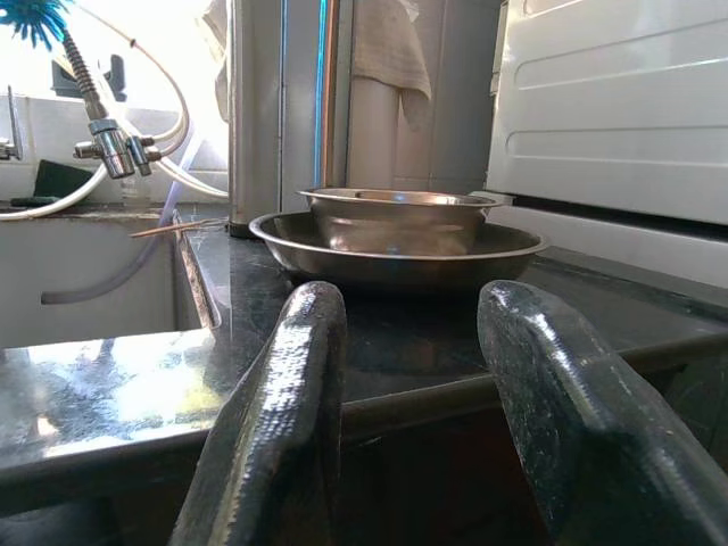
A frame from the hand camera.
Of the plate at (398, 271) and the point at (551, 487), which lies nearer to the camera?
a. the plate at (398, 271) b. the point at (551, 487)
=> b
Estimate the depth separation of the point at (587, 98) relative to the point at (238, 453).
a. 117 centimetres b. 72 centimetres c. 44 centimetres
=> c
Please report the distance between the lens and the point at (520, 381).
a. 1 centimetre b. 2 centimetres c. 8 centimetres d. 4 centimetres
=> c
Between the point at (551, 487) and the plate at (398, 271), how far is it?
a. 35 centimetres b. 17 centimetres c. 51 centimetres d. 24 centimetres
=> b
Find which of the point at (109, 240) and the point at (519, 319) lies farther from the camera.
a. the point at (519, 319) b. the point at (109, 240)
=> b
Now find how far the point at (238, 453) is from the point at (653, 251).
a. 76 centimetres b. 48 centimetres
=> b
